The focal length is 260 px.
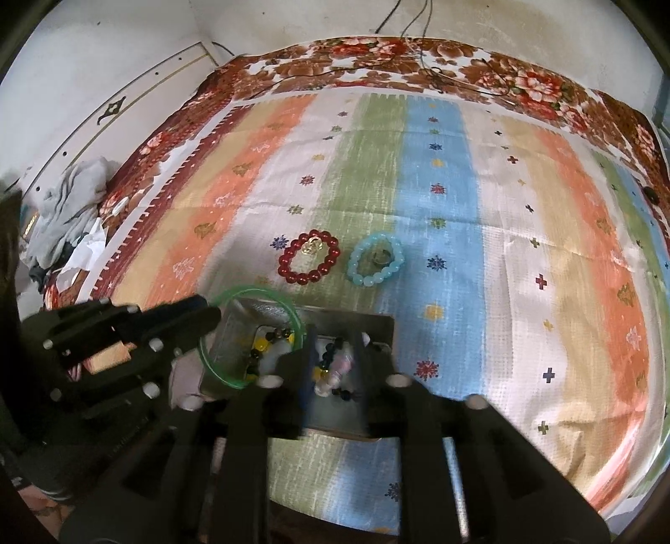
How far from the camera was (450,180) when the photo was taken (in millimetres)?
330

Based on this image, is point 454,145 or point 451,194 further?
point 454,145

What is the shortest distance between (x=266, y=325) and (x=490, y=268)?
25.4 cm

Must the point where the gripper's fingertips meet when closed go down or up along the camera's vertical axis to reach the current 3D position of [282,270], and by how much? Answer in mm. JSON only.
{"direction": "up", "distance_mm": 36}

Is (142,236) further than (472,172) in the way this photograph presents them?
Yes

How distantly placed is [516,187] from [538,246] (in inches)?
4.27

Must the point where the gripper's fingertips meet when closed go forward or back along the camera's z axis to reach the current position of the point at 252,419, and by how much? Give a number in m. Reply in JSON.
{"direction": "back", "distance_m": 0.069}

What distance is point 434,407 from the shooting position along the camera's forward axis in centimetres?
6.6

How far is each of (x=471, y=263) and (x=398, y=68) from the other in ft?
2.28

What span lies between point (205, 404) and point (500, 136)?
1.902 ft

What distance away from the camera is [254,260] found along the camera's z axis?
1.012 ft

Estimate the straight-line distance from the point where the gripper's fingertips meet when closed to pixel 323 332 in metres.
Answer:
0.10

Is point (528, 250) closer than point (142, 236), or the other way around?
point (528, 250)

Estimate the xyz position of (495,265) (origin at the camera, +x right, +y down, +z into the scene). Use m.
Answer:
(0.187, -0.007, 0.258)

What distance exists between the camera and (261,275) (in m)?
0.30

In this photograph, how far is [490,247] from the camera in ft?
0.89

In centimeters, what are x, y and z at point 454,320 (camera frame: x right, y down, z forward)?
(12.0, 5.0, 23.5)

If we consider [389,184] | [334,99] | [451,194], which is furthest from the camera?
[334,99]

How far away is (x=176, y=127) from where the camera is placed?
2.004 feet

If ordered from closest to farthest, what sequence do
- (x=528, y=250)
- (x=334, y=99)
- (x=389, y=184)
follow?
1. (x=528, y=250)
2. (x=389, y=184)
3. (x=334, y=99)

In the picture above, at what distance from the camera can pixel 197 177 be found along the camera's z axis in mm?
435

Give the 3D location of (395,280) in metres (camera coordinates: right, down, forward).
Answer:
(0.064, 0.011, 0.270)

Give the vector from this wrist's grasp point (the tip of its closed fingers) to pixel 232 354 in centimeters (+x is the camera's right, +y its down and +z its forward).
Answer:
(-9.5, 3.9, 8.3)

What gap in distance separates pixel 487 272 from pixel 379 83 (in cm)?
58.2

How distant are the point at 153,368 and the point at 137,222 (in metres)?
0.47

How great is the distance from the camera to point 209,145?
504mm

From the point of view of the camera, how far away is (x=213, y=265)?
1.019 ft
